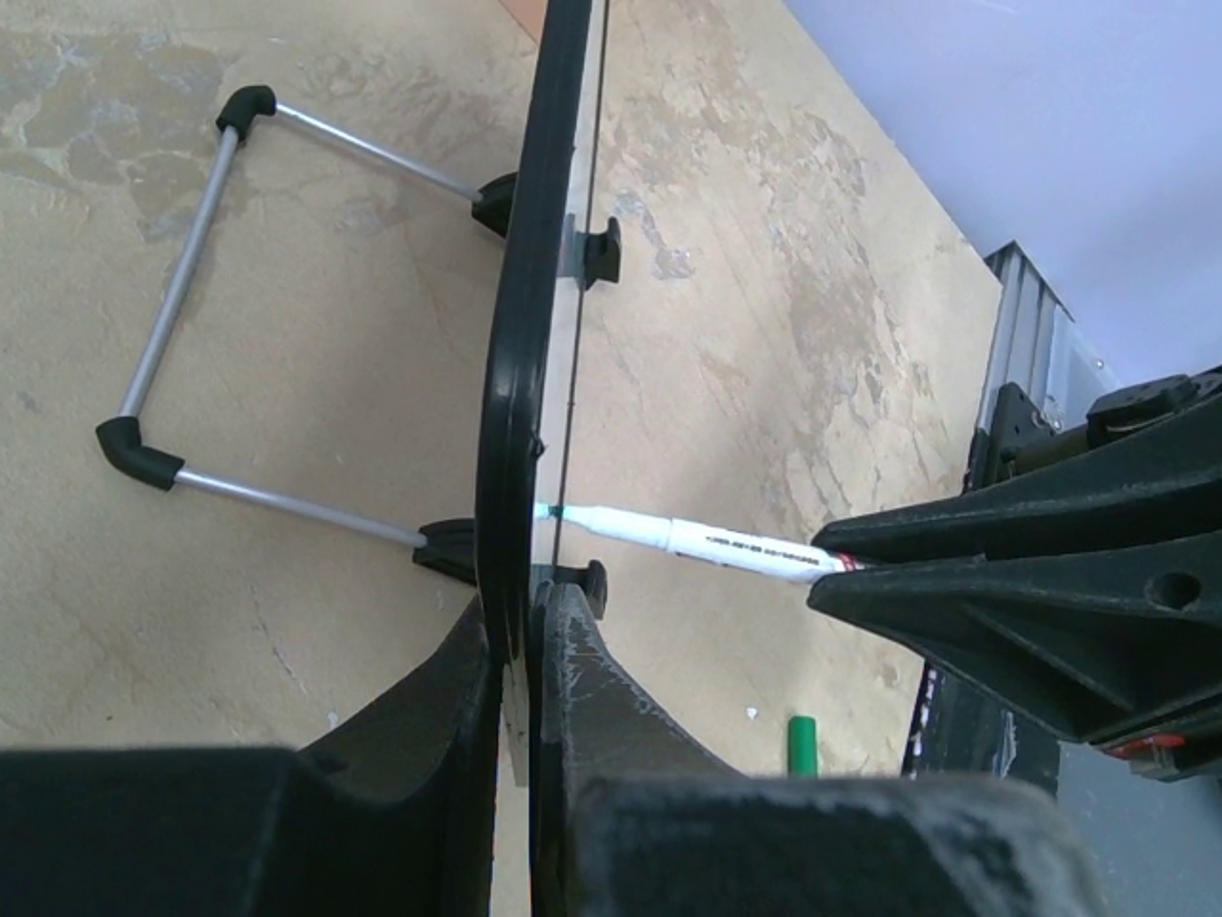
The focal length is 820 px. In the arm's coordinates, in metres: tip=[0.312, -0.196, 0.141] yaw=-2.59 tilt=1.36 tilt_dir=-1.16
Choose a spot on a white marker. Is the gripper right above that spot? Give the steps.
White marker: pixel (795, 562)
Spot straight below the gripper: (308, 719)
Error right in the image: about 0.088 m
Error up in the image: about 0.032 m
Image right, in the arm's axes = (cos(yaw), sin(yaw)) = (cos(-2.59), sin(-2.59)) = (-0.852, -0.524)
Image up, in the arm's axes = (-sin(yaw), cos(yaw)) = (0.524, -0.852)
Move = error right * image right + error up * image up = 0.088 * (-0.852, -0.524) + 0.032 * (0.524, -0.852) = (-0.058, -0.073) m
New position = tip + move = (0.312, -0.196) + (-0.058, -0.073) = (0.254, -0.269) m
Distance to move = sqrt((-0.058)^2 + (-0.073)^2) = 0.093 m
Lined up (within 0.02 m)? 0.093 >= 0.02, so no
